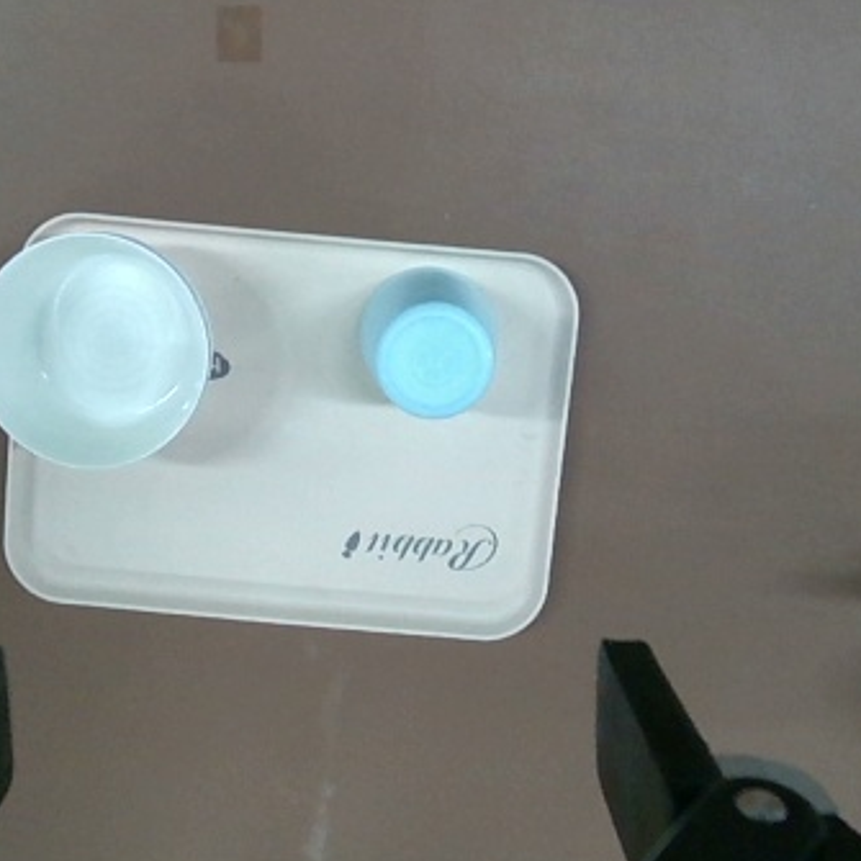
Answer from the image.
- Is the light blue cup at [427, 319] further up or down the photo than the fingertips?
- up
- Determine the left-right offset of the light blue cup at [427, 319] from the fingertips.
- right 3.6 cm
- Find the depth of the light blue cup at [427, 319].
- 46.4 cm
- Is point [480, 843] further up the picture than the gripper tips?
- no
